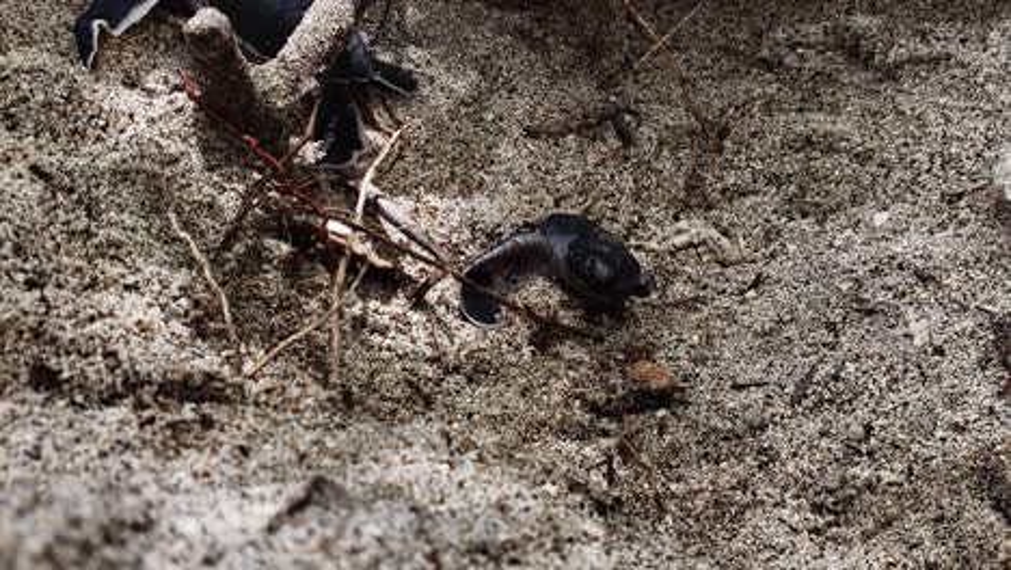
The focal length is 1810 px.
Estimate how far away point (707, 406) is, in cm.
40.2
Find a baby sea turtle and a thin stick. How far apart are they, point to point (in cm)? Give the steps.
Baby sea turtle: at (558, 262), depth ≈ 41.4 cm
Thin stick: at (364, 227), depth ≈ 40.3 cm
Gap in the image plane ≈ 4.4 cm
Depth gap = 41.4 − 40.3 = 1.1 cm
Straight-line distance = √(gap in the image plane² + depth gap²) = √(4.4² + 1.1²) = 4.5 cm
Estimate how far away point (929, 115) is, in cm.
46.1
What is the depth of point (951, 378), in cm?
40.5
